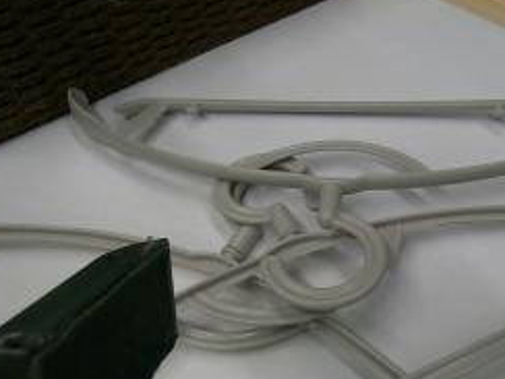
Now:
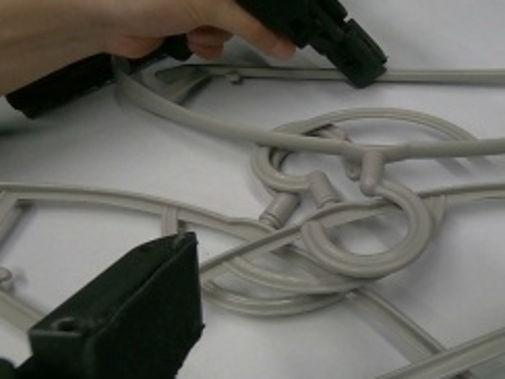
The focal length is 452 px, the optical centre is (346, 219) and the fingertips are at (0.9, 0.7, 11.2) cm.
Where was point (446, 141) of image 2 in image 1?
[401, 173]
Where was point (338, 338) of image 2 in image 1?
[301, 368]
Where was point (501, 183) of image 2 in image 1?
[455, 209]
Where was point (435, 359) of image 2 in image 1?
out of view
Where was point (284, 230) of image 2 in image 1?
[246, 264]
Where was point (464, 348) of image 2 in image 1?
[425, 372]
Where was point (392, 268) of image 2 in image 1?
[349, 299]
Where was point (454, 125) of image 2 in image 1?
[408, 156]
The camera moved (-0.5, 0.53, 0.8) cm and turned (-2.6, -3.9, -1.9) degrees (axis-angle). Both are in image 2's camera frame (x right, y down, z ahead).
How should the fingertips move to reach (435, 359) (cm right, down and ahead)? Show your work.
Match in image 1: out of view, so can't triangulate
Depth ≈ 20.6 cm
Right of the camera = (x − centre x) × depth ÷ focal length = (435 − 346) × 20.6 ÷ 452 = 4.1 cm
Down from the camera = (y − centre y) × depth ÷ focal length = (359 − 219) × 20.6 ÷ 452 = 6.4 cm
Offset = (right, down, depth) − fingertips = (4.1, 6.4, 20.6) − (0.9, 0.7, 11.2) = (3.2, 5.7, 9.4) cm
Is that point where the fingertips would close? no
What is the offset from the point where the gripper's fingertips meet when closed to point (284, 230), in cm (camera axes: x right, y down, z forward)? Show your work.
Match in image 1: (246, 264)
Lens distortion: small, but the shift is too small to rely on once the turn is undone
Depth ≈ 24.3 cm
Right of the camera = (x − centre x) × depth ÷ focal length = (284 − 346) × 24.3 ÷ 452 = -3.3 cm
Down from the camera = (y − centre y) × depth ÷ focal length = (230 − 219) × 24.3 ÷ 452 = 0.6 cm
Offset = (right, down, depth) − fingertips = (-3.3, 0.6, 24.3) − (0.9, 0.7, 11.2) = (-4.2, -0.1, 13.1) cm
Is that point where the fingertips would close? no
